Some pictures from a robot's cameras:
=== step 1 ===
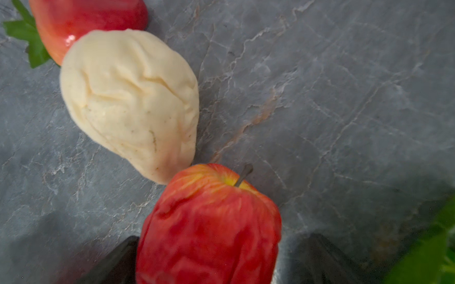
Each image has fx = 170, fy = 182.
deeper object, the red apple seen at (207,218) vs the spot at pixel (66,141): spot at pixel (66,141)
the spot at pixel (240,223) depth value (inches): 3
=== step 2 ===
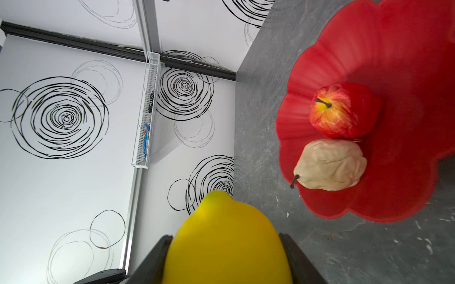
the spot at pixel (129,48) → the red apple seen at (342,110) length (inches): 36
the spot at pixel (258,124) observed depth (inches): 22
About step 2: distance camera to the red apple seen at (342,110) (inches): 8
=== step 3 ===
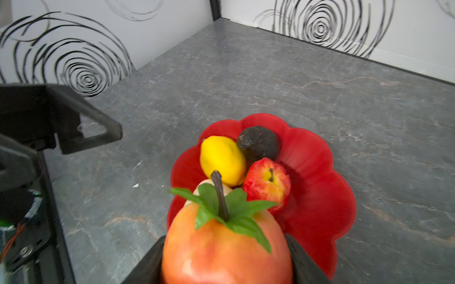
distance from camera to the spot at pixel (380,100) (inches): 14
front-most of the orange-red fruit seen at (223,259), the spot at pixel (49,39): orange-red fruit seen at (223,259)
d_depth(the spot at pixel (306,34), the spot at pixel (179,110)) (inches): 5
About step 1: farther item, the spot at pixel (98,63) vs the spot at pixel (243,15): spot at pixel (243,15)
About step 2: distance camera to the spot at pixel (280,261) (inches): 3
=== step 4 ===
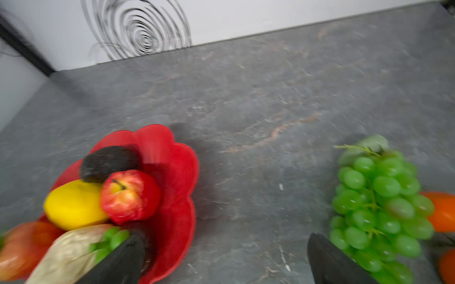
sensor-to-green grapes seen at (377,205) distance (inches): 7
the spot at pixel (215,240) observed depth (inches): 9
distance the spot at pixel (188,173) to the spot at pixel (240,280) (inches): 5
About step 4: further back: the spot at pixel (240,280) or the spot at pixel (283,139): spot at pixel (283,139)
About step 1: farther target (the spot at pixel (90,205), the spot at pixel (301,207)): spot at pixel (90,205)
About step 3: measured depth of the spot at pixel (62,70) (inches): 20
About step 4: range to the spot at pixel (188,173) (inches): 10
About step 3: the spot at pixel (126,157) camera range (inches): 15
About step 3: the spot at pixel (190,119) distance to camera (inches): 16
